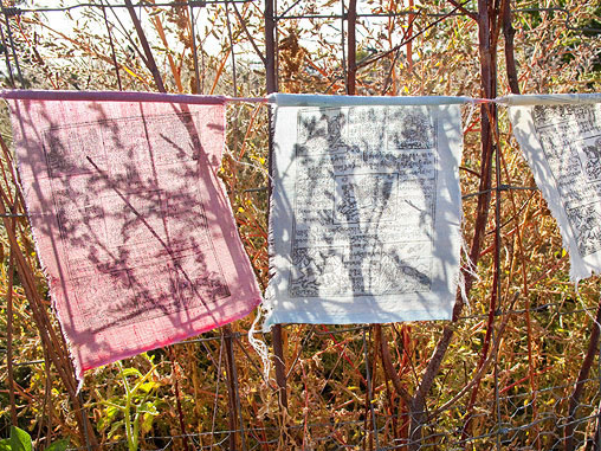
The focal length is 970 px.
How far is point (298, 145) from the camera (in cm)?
102.6
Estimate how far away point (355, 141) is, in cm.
102.5
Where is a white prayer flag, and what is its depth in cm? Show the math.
Position in the image: (364, 208)
Edges: (350, 322), (376, 97)
Apparent size = sqrt((376 - 350)**2 + (322 - 97)**2) = 226 px
True size ~ 24.0 cm
Depth = focal length * true size / apparent size = 970 * 24.0 / 226 = 103.0 cm
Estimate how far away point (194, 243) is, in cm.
101.3
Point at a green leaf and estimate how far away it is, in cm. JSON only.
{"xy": [21, 446], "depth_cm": 96.0}
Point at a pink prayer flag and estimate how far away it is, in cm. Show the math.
Position in the image: (130, 223)
Edges: (83, 102), (178, 339)
Apparent size = sqrt((178 - 83)**2 + (339 - 102)**2) = 255 px
True size ~ 26.0 cm
Depth = focal length * true size / apparent size = 970 * 26.0 / 255 = 98.9 cm
